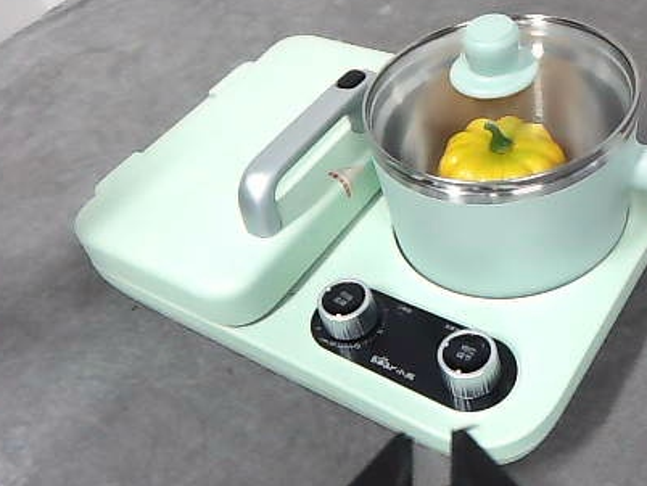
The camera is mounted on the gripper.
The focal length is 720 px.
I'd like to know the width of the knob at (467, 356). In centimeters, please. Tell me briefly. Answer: About 3.1 cm.
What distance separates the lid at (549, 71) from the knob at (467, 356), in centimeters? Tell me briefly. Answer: I'd say 18.0 cm.
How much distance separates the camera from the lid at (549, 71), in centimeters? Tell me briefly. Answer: Estimated at 43.6 cm.
